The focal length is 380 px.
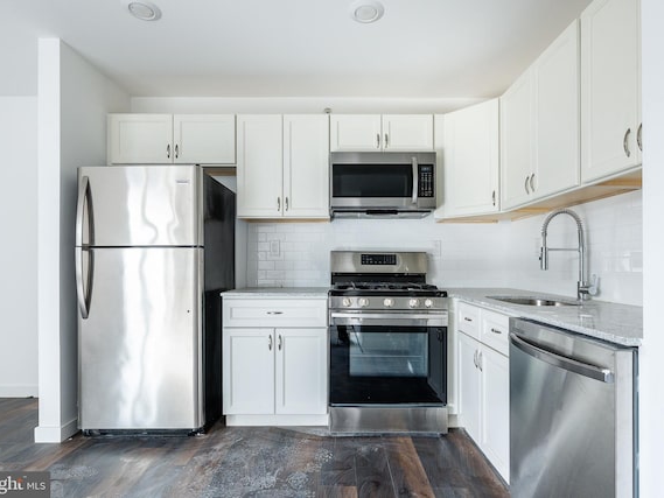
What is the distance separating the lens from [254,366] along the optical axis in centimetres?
254

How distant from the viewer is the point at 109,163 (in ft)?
9.44

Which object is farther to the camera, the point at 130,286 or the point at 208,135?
the point at 208,135

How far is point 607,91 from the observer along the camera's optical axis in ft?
4.78

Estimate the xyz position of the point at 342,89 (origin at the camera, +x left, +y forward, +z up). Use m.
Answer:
(-0.08, 2.97, 1.27)

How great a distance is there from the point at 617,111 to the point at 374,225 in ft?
6.24

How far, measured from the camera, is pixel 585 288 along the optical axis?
201 cm

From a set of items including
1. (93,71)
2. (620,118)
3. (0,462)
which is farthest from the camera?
(93,71)

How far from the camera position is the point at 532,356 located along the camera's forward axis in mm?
1430

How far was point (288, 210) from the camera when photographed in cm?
283

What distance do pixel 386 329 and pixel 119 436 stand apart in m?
1.81

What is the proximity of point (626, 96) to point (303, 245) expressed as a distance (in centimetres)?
230

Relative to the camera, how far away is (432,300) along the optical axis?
2446 mm

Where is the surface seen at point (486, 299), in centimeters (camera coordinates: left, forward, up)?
(-89, 215, -29)

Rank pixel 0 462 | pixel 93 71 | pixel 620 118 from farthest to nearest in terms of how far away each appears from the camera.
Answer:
pixel 93 71 → pixel 0 462 → pixel 620 118

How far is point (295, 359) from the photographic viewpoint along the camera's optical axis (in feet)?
8.30

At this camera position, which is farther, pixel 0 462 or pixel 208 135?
pixel 208 135

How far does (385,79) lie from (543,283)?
73.5 inches

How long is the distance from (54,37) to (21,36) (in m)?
0.19

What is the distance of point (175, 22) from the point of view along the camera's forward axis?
7.13 feet

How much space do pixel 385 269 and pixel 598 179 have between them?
1703mm

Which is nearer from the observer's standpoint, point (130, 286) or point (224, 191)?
point (130, 286)

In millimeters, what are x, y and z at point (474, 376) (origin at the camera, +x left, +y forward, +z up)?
(-828, 2158, -739)
